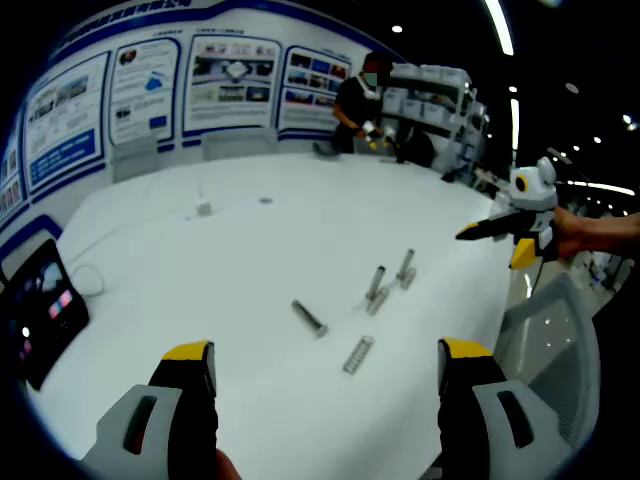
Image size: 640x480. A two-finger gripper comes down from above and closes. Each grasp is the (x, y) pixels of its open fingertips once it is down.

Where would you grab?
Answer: [[298, 326], [316, 312]]

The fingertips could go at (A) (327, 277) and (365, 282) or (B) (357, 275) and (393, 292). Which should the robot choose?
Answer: B

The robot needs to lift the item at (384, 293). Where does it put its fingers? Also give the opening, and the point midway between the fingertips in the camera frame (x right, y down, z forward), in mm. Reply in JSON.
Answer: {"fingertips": [[359, 274], [392, 295]], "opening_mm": 58, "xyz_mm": [74, 56, 292]}

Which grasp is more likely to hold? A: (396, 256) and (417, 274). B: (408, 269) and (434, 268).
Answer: A

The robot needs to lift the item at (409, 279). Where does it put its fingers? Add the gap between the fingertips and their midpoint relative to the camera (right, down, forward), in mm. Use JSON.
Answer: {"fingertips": [[397, 256], [418, 272]], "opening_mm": 48, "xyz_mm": [145, 34, 343]}

